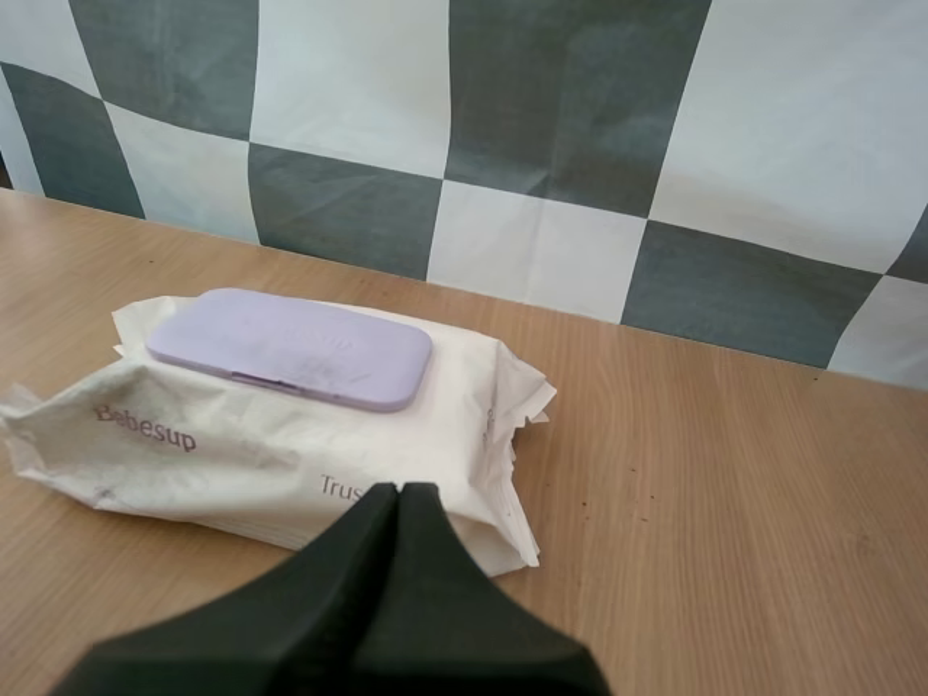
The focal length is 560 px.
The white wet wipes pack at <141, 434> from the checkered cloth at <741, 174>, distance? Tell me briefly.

Around 373 millimeters.

